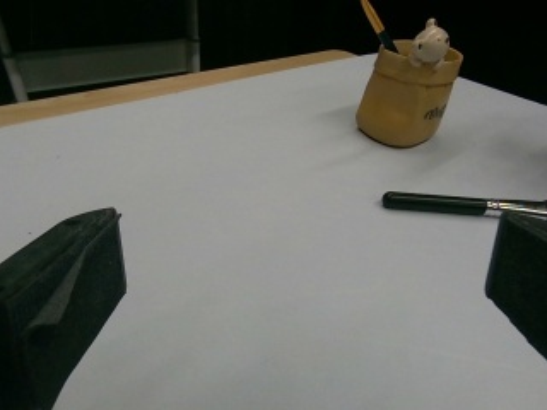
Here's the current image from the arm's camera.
Let me know the depth of the spot at pixel [194, 35].
A) 90.7cm
B) 165.0cm
C) 49.8cm
Answer: B
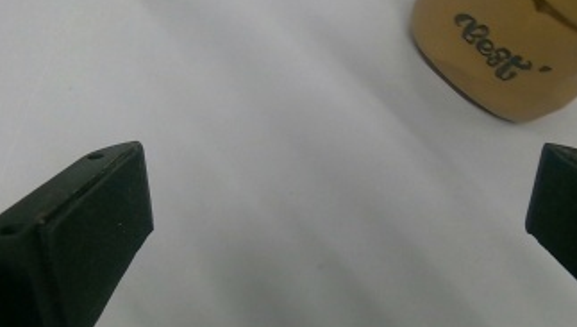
Let me know the depth of the spot at pixel [81, 61].
A) 117.6cm
B) 15.8cm
C) 60.2cm
D) 30.8cm
Answer: B
